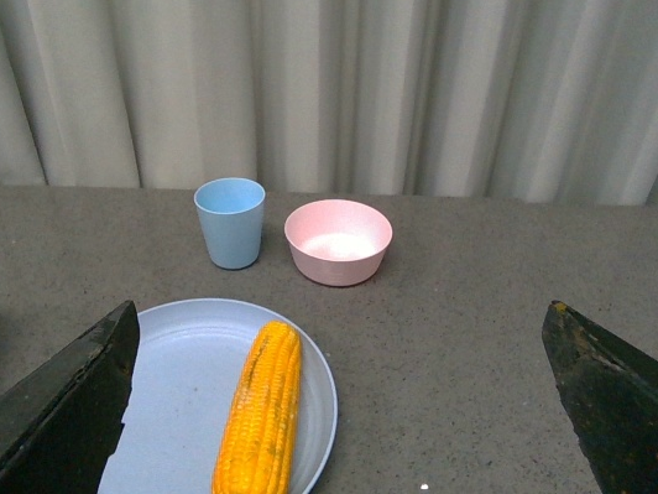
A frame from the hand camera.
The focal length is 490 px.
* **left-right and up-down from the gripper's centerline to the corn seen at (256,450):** 1.2 inches left, then 8.9 inches down
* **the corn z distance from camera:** 12.5 inches
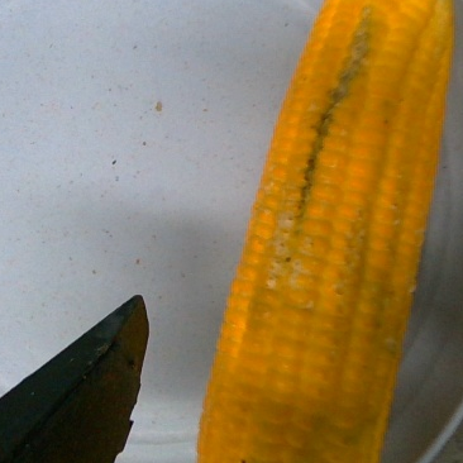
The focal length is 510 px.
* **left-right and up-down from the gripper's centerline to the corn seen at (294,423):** 0.4 inches left, then 1.3 inches down
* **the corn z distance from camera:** 4.5 inches
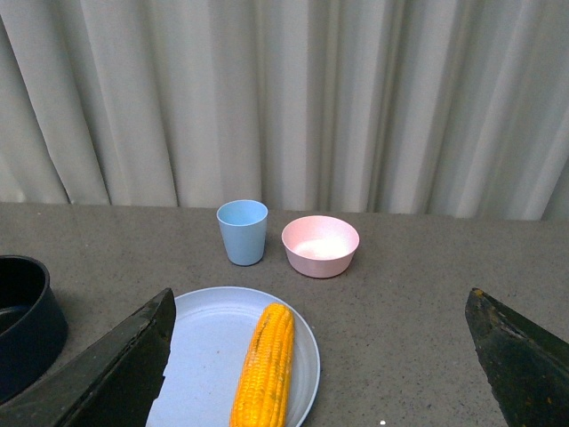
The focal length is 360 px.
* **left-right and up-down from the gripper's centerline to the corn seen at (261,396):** 1.1 inches left, then 8.9 inches down
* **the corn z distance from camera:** 12.4 inches
